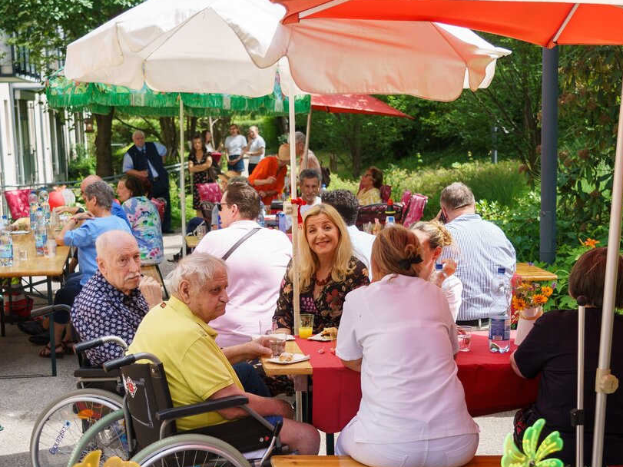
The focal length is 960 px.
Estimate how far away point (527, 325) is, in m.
4.50
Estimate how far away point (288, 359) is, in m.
4.36
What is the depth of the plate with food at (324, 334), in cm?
483.2
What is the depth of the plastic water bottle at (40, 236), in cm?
794.1
